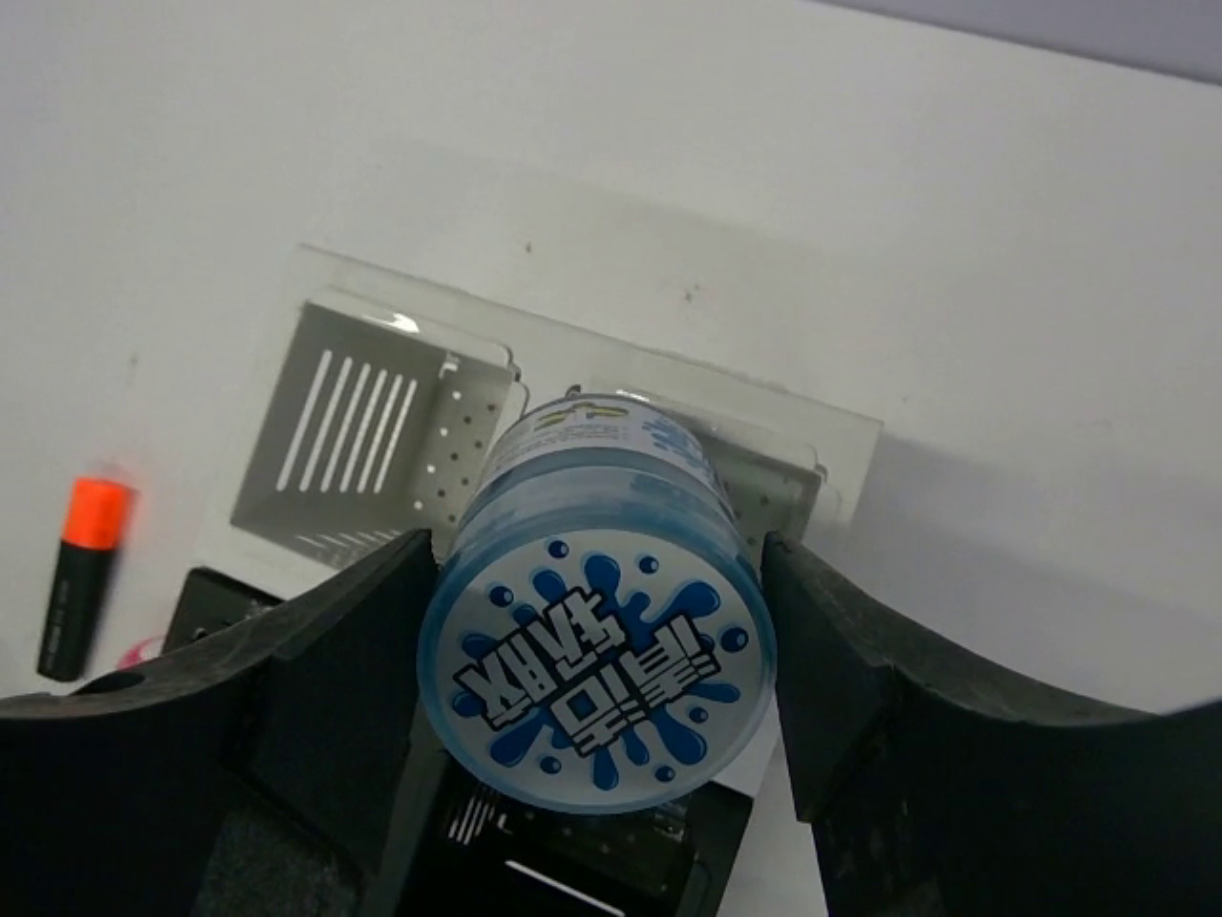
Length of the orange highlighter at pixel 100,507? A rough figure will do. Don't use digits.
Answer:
one hundred five millimetres
